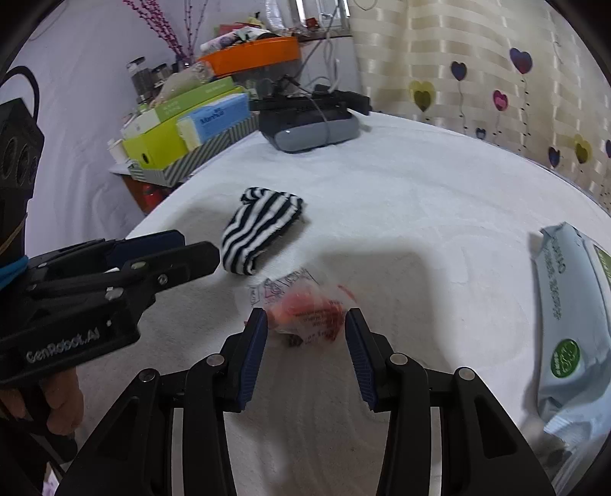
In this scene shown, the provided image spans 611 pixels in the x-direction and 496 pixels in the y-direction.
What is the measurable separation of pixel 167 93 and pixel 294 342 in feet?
1.978

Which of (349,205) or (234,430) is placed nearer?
(234,430)

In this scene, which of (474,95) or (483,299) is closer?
(483,299)

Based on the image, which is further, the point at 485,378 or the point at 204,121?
the point at 204,121

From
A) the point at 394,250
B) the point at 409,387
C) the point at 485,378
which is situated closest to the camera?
the point at 409,387

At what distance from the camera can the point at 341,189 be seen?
226 mm

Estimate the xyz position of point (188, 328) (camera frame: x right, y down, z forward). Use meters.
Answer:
(-0.083, 0.052, 0.149)

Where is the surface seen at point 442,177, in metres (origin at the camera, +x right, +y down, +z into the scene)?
(0.154, -0.086, 0.217)

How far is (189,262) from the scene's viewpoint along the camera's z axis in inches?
4.22

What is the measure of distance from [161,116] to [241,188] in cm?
26.3

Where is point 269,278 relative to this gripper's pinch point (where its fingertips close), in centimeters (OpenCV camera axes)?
(-2.6, -2.0, 3.9)

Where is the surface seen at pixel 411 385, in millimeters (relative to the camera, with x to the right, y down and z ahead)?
(34, 42, 61)

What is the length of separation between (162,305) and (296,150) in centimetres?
24.5

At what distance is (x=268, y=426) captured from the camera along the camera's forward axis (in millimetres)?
102

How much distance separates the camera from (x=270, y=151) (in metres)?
0.315

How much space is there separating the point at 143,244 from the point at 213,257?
2.25 inches

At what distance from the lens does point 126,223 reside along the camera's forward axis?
82.5 cm

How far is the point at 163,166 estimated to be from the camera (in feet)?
1.196

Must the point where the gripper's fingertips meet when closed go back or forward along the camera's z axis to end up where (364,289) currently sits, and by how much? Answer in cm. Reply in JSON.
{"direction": "forward", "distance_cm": 2.1}

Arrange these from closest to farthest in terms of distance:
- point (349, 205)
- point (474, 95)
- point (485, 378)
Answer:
1. point (485, 378)
2. point (349, 205)
3. point (474, 95)

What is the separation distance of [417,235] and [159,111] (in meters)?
0.451

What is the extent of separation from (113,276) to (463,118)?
0.606 metres

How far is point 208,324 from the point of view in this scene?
0.150 m

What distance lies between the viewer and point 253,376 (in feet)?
0.271

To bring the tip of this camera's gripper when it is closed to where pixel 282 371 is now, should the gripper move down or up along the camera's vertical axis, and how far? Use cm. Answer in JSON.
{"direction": "down", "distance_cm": 3.0}

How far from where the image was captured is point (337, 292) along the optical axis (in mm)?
142

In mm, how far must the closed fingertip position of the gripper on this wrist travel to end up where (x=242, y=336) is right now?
45
